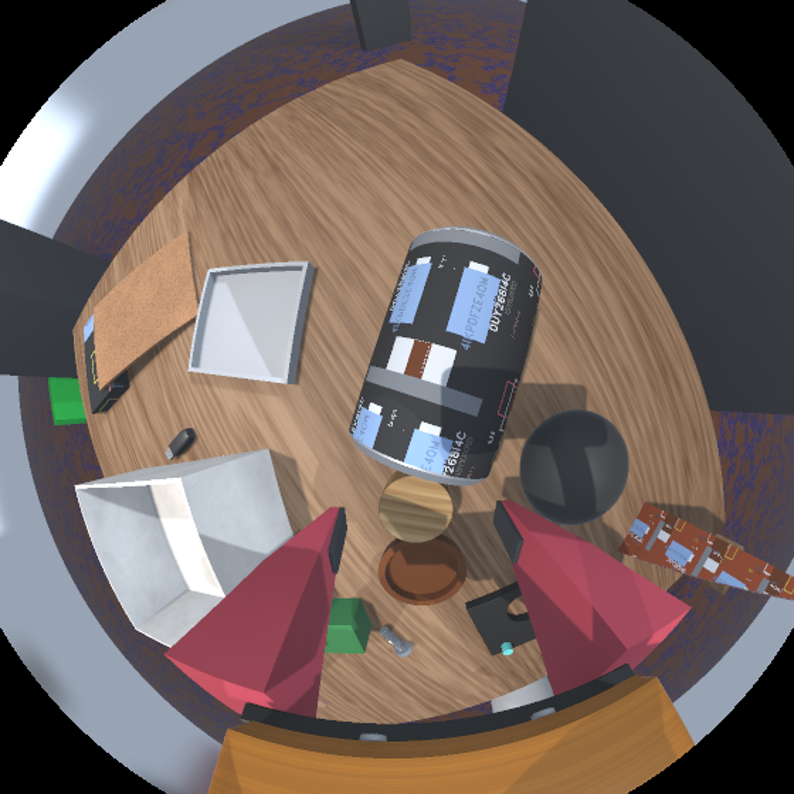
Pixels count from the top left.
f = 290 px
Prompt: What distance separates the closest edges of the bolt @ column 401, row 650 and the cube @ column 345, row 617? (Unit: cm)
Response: ~0.7 centimeters

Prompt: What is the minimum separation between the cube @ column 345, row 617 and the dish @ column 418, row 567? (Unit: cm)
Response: ~2.8 centimeters

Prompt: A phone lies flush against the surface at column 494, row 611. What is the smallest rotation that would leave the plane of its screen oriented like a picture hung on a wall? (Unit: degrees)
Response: ~90 deg

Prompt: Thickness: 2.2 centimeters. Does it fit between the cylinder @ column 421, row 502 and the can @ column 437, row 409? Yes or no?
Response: no

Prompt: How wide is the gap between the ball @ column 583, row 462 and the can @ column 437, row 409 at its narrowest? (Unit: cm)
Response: ~2.0 centimeters

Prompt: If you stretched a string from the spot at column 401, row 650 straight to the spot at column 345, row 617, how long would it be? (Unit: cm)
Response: ~6.6 centimeters

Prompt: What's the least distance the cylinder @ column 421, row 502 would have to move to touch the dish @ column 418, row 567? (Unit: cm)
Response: ~0.5 centimeters

